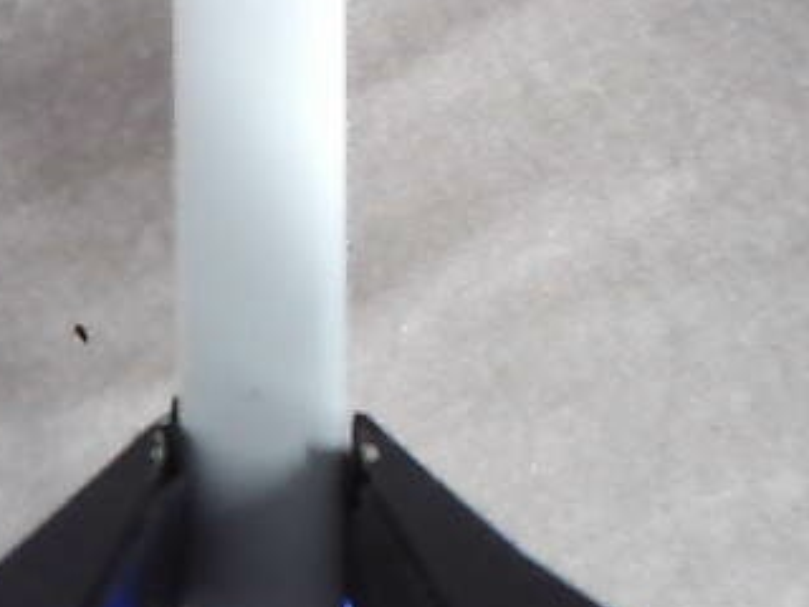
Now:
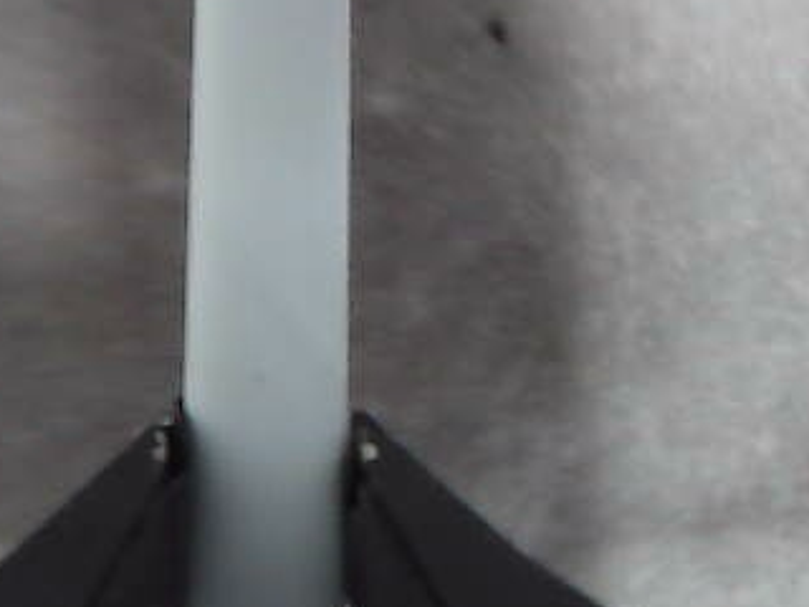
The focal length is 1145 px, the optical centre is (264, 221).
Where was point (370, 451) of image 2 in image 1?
on the gripper
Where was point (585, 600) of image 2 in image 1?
on the gripper
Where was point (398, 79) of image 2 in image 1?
out of view
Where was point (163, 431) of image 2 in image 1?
on the gripper
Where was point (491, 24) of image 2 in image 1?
out of view
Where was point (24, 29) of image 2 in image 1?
out of view
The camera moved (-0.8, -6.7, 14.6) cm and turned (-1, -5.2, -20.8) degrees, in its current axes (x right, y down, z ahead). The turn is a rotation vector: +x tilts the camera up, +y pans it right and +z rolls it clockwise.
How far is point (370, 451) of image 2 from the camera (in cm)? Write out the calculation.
In image 1: it moves with the camera, so can't triangulate
Depth by eye ≈ 11.8 cm
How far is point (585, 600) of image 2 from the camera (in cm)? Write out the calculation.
In image 1: it moves with the camera, so can't triangulate
Depth by eye ≈ 8.9 cm
